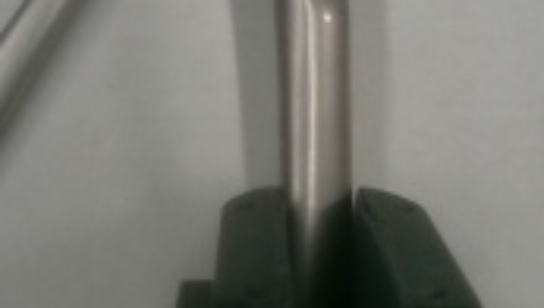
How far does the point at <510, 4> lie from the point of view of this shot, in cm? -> 12.2 centimetres
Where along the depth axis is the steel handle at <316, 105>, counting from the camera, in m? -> 0.101 metres
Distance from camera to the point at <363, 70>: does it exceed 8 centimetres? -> Yes
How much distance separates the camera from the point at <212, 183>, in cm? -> 11.7 centimetres
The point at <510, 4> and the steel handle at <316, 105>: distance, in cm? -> 4.6 centimetres
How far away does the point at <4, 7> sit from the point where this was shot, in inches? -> 4.6 inches
